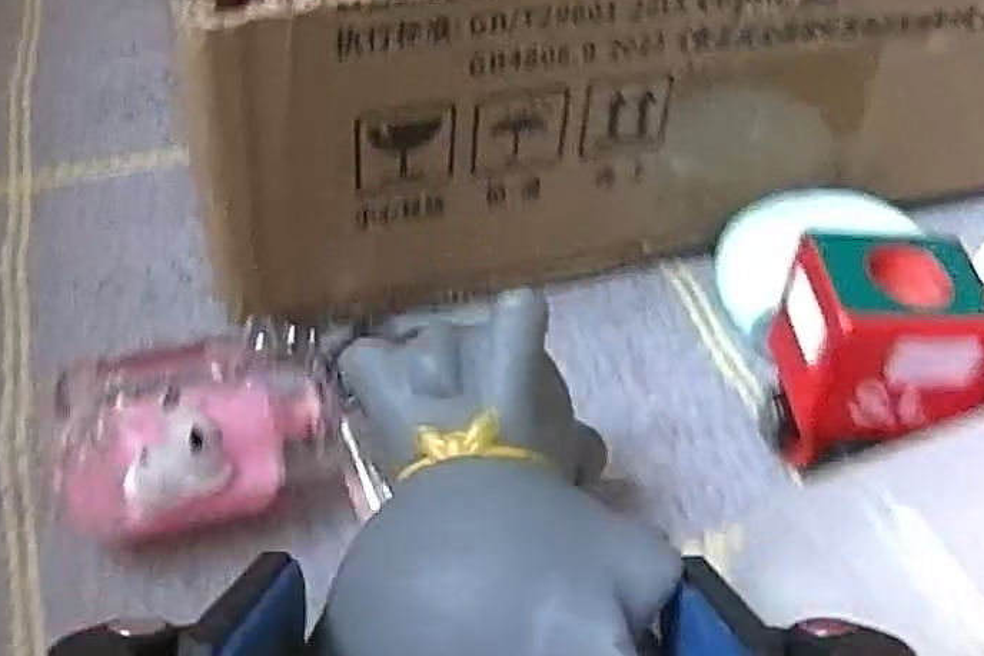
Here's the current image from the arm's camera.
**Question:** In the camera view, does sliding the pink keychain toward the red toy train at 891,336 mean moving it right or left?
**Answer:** right

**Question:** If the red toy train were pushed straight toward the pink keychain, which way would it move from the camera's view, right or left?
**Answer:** left

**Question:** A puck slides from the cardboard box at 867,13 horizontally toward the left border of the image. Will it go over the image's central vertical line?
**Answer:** yes

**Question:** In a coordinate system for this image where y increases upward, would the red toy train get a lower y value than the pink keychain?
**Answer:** no

